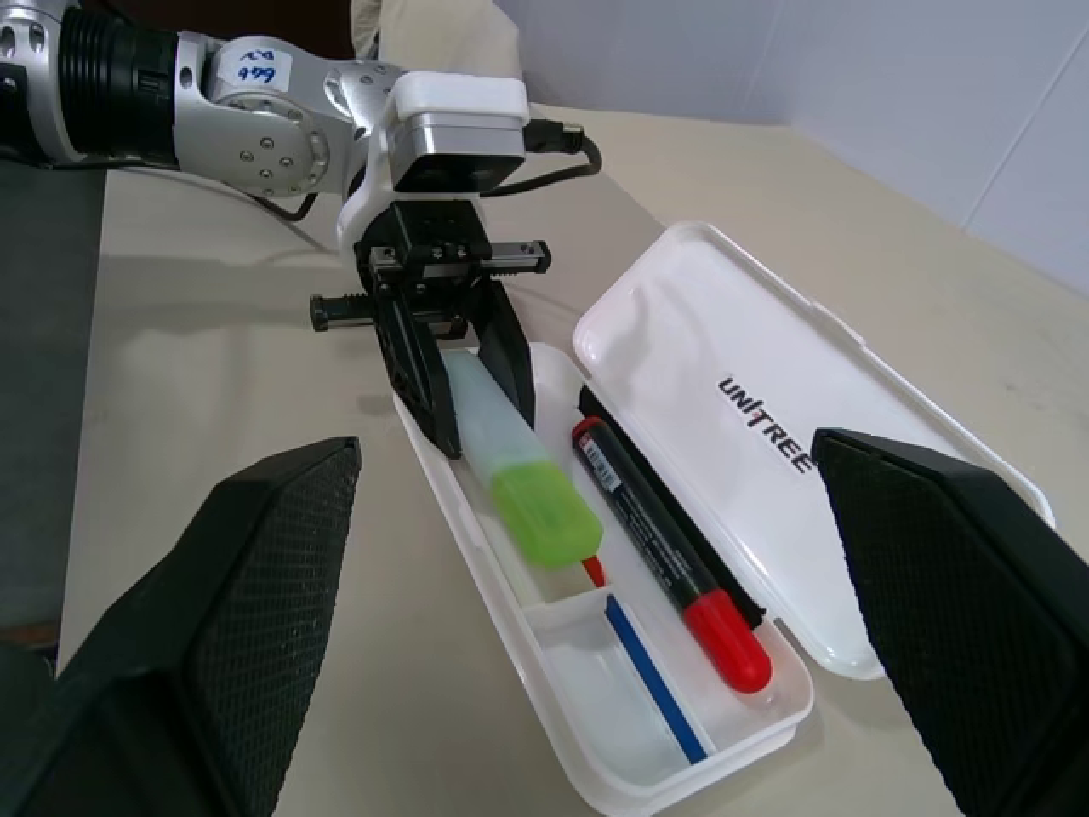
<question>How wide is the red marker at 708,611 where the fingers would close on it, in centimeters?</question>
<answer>Probably around 1.8 centimeters.</answer>
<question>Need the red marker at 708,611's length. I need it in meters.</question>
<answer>Somewhere around 0.126 meters.</answer>
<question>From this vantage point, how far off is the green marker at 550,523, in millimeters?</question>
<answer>Roughly 241 millimeters.</answer>
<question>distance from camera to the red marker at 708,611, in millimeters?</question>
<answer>Depth: 235 millimeters.</answer>
